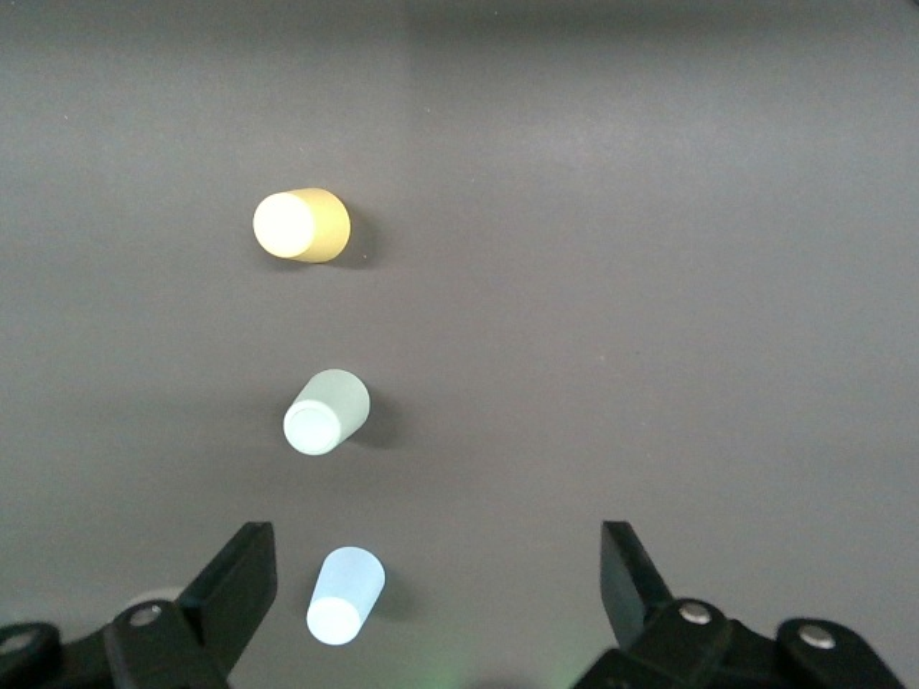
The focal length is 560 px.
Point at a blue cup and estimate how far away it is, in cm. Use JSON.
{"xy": [348, 596], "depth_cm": 58.0}
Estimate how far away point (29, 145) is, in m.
0.574
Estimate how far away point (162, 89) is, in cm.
55.4
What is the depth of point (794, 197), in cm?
54.2
